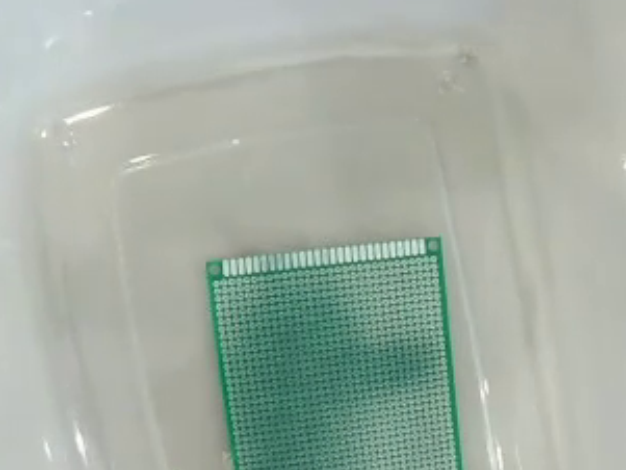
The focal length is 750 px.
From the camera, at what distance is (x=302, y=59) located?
252 mm

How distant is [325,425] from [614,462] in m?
0.114

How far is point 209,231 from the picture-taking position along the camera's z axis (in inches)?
9.83

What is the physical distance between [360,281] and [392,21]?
0.285 ft

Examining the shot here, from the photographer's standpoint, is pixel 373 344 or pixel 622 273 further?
pixel 373 344

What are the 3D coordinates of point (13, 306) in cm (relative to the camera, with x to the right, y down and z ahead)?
(-10.3, 2.2, 24.3)

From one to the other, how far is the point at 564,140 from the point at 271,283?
4.32 inches

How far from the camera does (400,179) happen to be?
25.5 cm

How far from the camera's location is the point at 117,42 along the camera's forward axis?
0.217 m

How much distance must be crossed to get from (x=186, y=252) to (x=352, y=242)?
56 mm

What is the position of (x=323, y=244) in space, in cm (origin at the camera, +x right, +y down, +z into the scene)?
(0.3, 0.3, 25.4)

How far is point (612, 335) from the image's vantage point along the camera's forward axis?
0.799 feet

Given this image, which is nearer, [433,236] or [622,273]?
[622,273]

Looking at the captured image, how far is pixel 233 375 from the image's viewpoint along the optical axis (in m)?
0.248

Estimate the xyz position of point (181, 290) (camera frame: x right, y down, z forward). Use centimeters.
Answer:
(-4.4, 1.8, 24.9)

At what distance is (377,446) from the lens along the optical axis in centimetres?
25.1

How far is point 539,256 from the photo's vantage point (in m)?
0.259

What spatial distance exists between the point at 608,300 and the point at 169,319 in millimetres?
148

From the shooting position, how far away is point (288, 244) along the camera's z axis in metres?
0.252

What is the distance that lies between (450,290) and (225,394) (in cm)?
8.5
